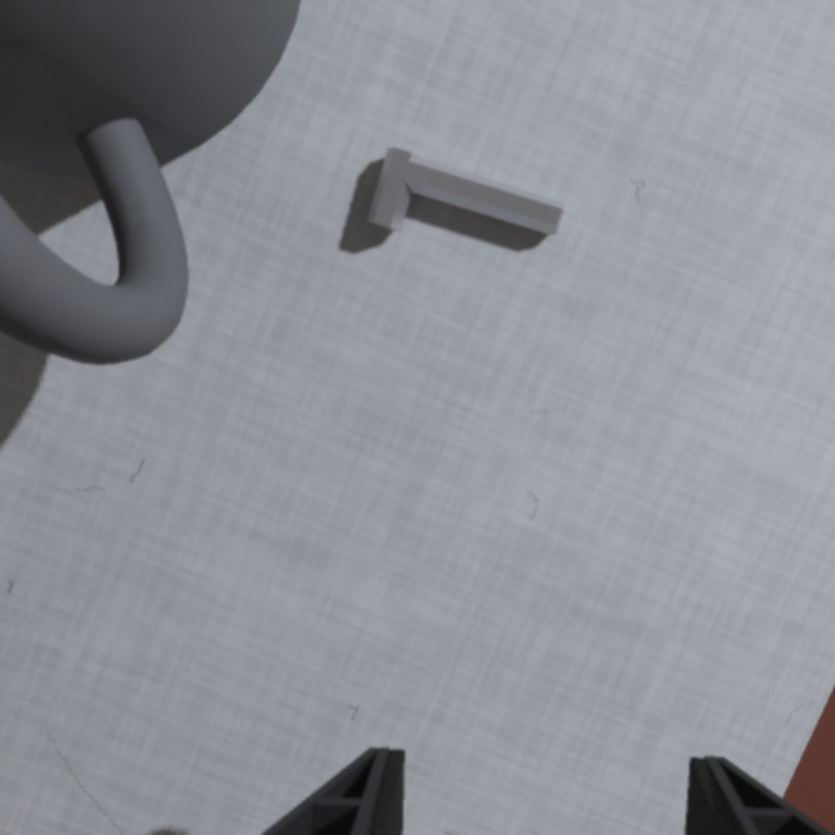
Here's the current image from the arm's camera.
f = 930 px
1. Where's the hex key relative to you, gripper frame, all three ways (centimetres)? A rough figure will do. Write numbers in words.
one centimetre left / ten centimetres up / three centimetres forward
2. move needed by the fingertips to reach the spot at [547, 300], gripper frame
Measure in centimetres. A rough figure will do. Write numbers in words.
zero centimetres right / eight centimetres up / four centimetres forward
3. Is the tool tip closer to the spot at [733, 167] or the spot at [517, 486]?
the spot at [517, 486]
